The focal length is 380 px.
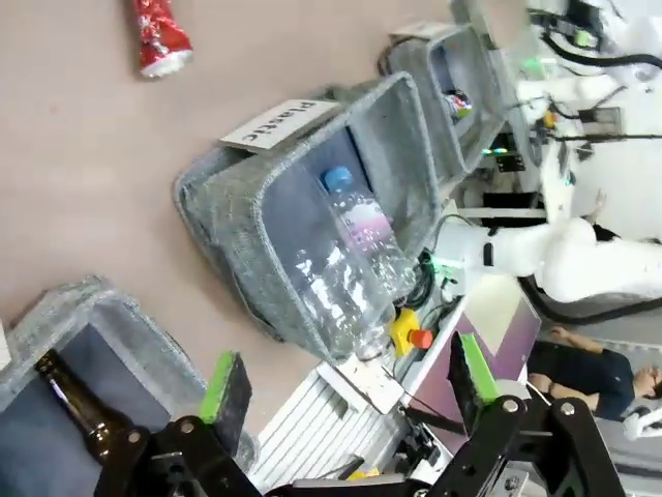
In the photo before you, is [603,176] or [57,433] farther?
[603,176]

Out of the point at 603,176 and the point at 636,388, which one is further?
the point at 603,176

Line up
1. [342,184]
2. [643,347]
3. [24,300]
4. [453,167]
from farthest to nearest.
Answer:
[643,347] → [453,167] → [342,184] → [24,300]

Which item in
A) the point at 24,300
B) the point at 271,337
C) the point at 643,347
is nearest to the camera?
the point at 24,300

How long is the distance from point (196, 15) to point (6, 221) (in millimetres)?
271

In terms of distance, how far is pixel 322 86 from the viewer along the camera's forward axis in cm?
45.0

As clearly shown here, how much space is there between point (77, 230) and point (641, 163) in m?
3.389

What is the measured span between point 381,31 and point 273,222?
0.379 metres

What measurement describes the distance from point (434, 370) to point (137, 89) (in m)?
0.852

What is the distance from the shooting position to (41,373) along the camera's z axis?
0.223 meters

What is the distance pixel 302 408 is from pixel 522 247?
1.897 ft

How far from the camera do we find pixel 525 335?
1124mm

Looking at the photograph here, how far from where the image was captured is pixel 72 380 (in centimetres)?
23.9

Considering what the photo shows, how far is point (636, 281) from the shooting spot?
57.7 cm

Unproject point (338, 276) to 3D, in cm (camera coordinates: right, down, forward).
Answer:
(0.8, 2.5, 40.3)

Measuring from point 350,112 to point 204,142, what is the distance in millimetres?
146

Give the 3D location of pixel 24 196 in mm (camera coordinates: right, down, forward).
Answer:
(-249, -47, 228)

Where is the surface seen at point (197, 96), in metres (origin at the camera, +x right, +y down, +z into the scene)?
(-0.134, -0.156, 0.335)

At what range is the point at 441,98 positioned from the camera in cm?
50.8

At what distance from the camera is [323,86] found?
1.482 ft

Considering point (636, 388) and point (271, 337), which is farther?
point (636, 388)

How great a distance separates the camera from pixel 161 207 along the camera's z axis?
322 millimetres

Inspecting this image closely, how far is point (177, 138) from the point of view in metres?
0.326
